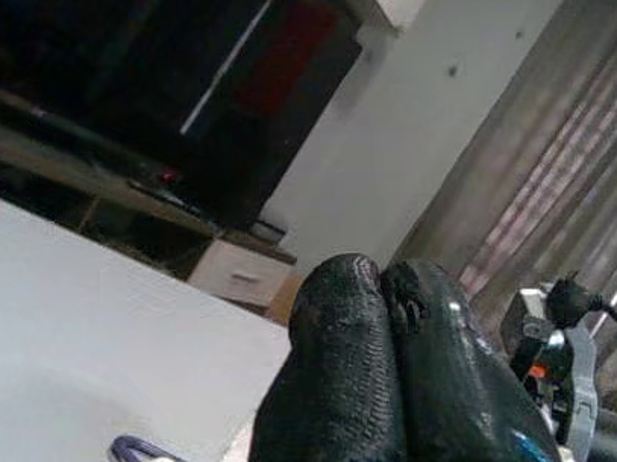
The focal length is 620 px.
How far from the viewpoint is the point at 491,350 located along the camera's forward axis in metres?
0.07

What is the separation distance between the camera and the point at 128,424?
1.181 ft

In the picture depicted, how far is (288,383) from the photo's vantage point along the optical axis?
0.07 meters

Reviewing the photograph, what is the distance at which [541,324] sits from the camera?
10.81 inches

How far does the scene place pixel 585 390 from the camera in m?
0.27

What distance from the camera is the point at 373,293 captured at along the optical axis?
0.08 m

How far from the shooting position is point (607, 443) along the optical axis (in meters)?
0.27
